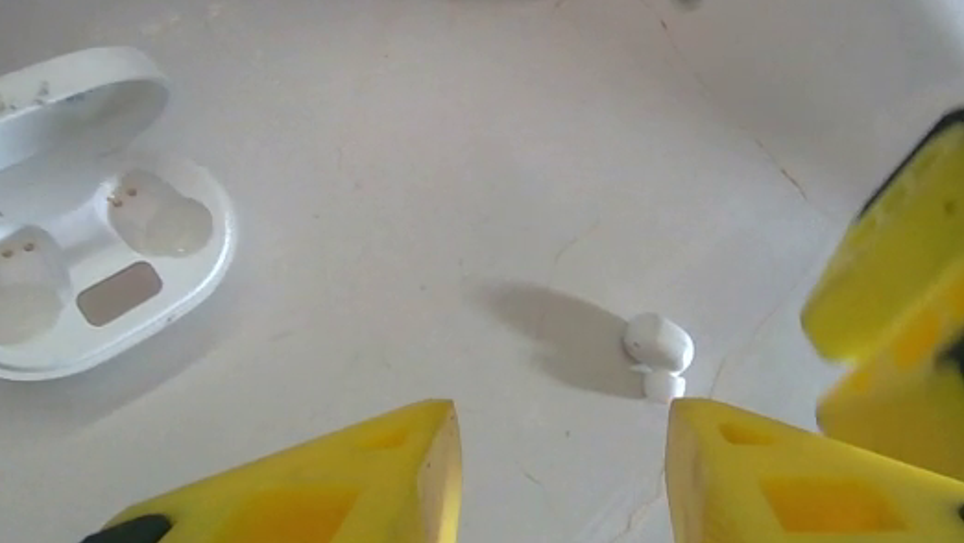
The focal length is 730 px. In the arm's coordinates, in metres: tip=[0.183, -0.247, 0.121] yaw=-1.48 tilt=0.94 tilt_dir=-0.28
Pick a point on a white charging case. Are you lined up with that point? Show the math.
White charging case: pixel (96, 239)
Going straight down, the gripper lands at: (377, 455)
Gap right in the image ≈ -0.068 m
Gap up in the image ≈ 0.042 m
Image right, in the arm's axes = (cos(yaw), sin(yaw)) = (cos(-1.48), sin(-1.48)) = (0.091, -0.996)
Image up, in the arm's axes = (-sin(yaw), cos(yaw)) = (0.996, 0.091)
Move = gap right * image right + gap up * image up = -0.068 * (0.091, -0.996) + 0.042 * (0.996, 0.091) = (0.036, 0.072) m
Goal = tip + move = (0.183, -0.247) + (0.036, 0.072) = (0.219, -0.175) m
Distance to move = sqrt(0.036^2 + 0.072^2) = 0.080 m
Lined up (within 0.02 m)? 0.080 >= 0.02, so no
